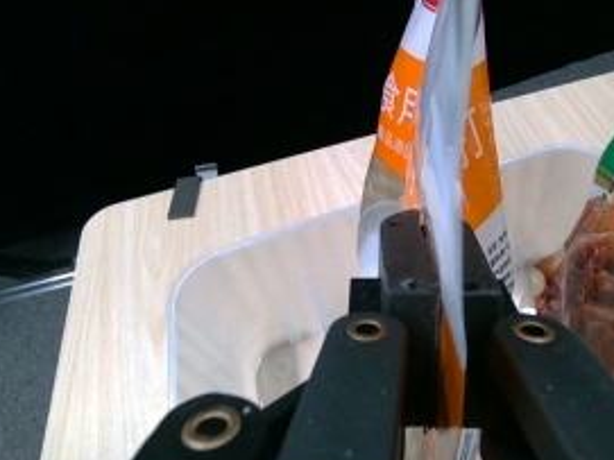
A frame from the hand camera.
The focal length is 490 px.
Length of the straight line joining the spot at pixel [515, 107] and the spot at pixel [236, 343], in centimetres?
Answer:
30.1 centimetres
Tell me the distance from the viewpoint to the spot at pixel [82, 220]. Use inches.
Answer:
43.8 inches
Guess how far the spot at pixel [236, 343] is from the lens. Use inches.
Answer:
11.6 inches
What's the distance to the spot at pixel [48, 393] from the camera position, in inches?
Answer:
43.1 inches
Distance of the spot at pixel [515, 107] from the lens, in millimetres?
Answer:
406 millimetres
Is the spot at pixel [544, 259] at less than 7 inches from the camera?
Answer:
no
